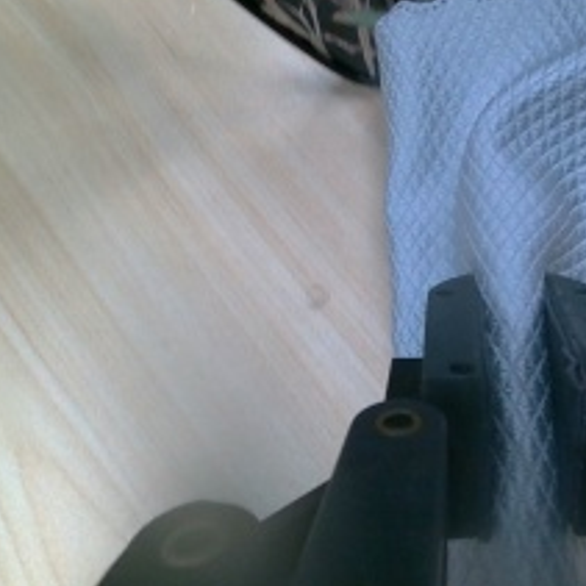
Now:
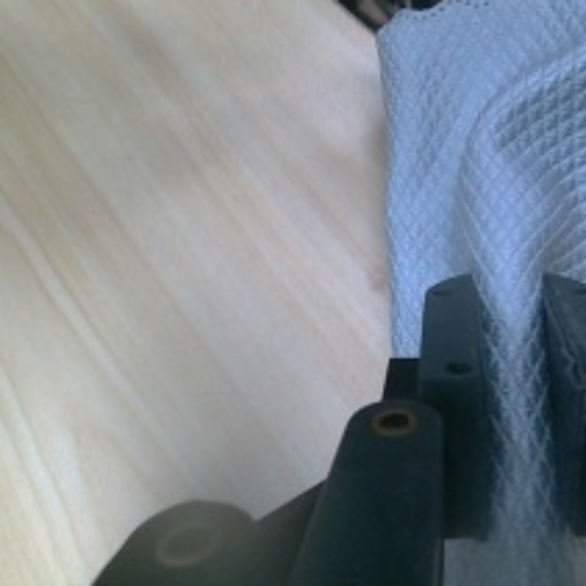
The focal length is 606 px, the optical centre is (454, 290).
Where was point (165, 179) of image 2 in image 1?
[103, 193]
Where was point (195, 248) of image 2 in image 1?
[135, 265]
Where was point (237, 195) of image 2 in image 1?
[176, 210]
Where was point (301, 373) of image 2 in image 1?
[240, 392]
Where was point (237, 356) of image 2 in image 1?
[177, 376]
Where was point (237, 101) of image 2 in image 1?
[175, 111]
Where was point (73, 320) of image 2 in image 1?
[13, 340]
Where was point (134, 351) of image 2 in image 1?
[75, 370]
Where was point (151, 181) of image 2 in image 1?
[89, 196]
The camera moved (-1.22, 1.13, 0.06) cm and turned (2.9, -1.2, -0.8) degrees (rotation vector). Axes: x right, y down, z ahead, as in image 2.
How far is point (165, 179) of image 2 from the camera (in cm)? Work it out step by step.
Match in image 1: (103, 193)
Lens distortion: small
Without the rotation = (103, 193) rotated by (-2.9, 1.2, 0.8) degrees = (123, 220)
Shift in x = 123 - 165 = -42 px
Pixels from centre = 123 - 454 = -331 px
Depth = (focal length * move right - pixels from centre * move ahead) / shift = (606 * (-1.22) - (-331) * 0.06) / (-42) = (-739.32 - (-19.86)) / (-42) = -719.46 / (-42) = 17.1 cm
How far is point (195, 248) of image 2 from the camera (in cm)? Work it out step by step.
Match in image 1: (135, 265)
Lens distortion: small
Without the rotation = (135, 265) rotated by (-2.9, 1.2, 0.8) degrees = (151, 291)
Shift in x = 151 - 195 = -44 px
Pixels from centre = 151 - 454 = -303 px
Depth = (focal length * move right - pixels from centre * move ahead) / shift = (606 * (-1.22) - (-303) * 0.06) / (-44) = (-739.32 - (-18.18)) / (-44) = -721.14 / (-44) = 16.4 cm
